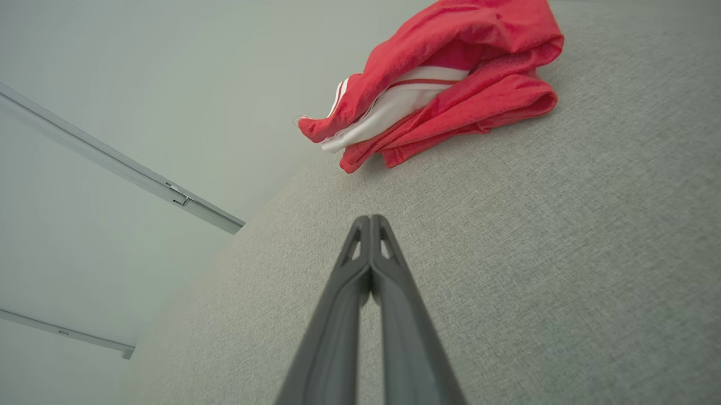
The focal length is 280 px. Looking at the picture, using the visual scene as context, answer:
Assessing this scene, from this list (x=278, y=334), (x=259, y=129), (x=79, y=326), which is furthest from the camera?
(x=79, y=326)

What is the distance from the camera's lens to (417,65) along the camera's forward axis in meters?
0.201

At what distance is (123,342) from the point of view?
1.162 metres

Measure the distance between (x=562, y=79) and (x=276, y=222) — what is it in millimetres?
349

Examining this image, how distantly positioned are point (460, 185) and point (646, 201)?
0.333ft

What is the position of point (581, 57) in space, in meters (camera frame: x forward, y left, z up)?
(0.200, -0.163, 0.107)

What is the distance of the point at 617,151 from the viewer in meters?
0.150

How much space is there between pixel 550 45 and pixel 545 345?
0.184 meters

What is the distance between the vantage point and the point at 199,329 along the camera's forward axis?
0.375 metres

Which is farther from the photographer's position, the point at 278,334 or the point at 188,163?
the point at 188,163

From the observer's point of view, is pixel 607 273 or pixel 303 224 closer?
pixel 607 273

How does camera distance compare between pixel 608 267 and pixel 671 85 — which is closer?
pixel 608 267

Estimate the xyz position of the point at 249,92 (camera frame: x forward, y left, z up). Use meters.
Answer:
(0.648, 0.263, 0.256)

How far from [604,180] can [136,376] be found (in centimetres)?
73.3

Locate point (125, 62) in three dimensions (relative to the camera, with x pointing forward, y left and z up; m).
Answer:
(0.559, 0.496, 0.292)

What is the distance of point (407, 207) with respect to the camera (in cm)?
22.9

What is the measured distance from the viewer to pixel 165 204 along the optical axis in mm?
796

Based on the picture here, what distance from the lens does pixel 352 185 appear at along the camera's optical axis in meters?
0.303

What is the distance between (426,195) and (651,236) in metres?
0.131

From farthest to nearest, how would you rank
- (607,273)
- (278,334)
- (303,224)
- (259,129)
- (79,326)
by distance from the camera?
(79,326) > (259,129) > (303,224) > (278,334) > (607,273)

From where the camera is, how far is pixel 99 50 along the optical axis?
1.755 feet

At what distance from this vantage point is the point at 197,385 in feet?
1.008

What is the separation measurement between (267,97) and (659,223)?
699mm
